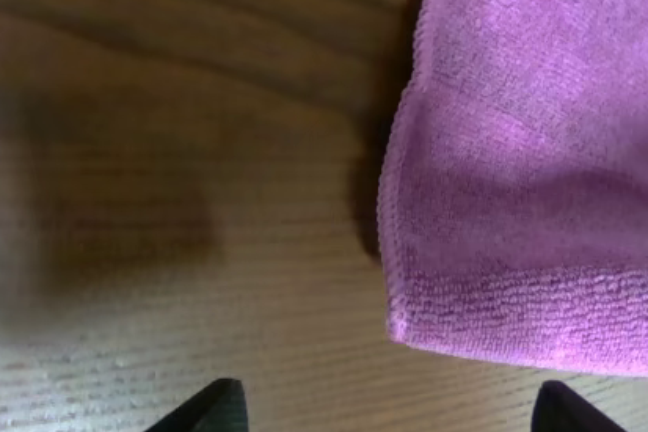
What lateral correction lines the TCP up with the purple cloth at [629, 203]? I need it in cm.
My estimate is 8.7 cm right.
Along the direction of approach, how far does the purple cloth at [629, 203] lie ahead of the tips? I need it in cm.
Roughly 9.4 cm.
